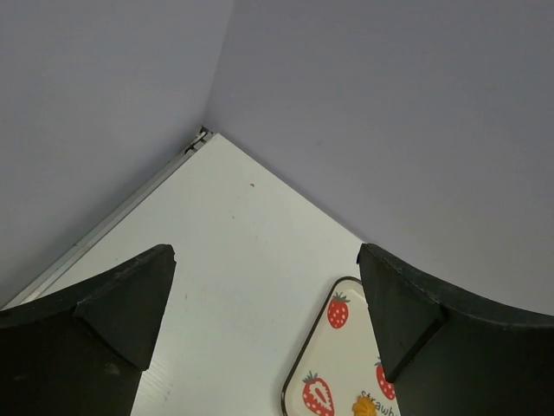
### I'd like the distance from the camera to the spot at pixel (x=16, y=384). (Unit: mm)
63 millimetres.

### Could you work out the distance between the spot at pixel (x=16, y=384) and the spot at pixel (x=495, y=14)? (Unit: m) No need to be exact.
0.46 metres.

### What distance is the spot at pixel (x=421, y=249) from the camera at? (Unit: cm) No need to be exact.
62 centimetres.

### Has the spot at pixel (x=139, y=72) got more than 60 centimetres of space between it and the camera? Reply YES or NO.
NO.

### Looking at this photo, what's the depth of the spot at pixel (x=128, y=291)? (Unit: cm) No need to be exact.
11 centimetres.

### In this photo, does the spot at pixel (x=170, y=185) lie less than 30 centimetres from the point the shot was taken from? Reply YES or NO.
NO.

